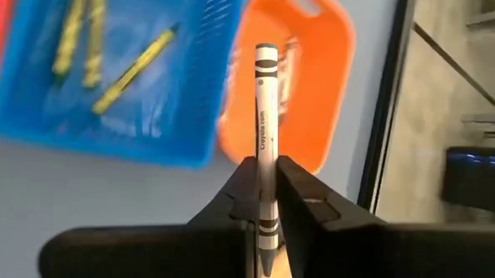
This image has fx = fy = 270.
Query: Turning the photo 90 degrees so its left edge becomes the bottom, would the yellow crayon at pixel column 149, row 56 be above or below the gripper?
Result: below
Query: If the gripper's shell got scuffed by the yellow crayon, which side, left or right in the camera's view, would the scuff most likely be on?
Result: left
